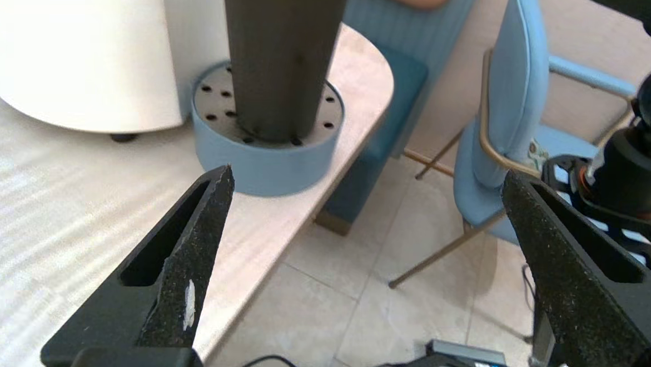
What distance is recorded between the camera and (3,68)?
0.277 meters

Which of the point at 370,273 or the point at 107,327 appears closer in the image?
the point at 107,327

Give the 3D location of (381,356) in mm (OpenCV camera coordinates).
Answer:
(157, 485, 999)

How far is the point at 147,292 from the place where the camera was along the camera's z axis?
0.080m

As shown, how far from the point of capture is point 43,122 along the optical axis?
0.334m

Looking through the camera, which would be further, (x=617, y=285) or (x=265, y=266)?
(x=265, y=266)

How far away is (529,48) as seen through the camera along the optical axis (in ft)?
2.146

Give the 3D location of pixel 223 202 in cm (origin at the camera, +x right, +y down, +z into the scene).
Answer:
(-3.6, 0.7, 12.9)

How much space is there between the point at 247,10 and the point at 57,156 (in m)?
0.221

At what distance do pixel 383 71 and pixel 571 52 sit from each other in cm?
94.1

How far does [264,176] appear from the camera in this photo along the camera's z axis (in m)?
0.283

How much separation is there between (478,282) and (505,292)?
0.327 feet

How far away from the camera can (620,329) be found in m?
0.071

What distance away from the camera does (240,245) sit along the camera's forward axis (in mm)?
276

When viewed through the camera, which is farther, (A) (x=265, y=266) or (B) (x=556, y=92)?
(B) (x=556, y=92)

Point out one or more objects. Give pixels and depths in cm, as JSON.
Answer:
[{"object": "cup", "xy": [281, 60], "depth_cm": 22.4}, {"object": "blue chair", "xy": [512, 99], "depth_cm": 70.2}]

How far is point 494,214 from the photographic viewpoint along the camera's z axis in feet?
2.763

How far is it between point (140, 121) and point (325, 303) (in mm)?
899
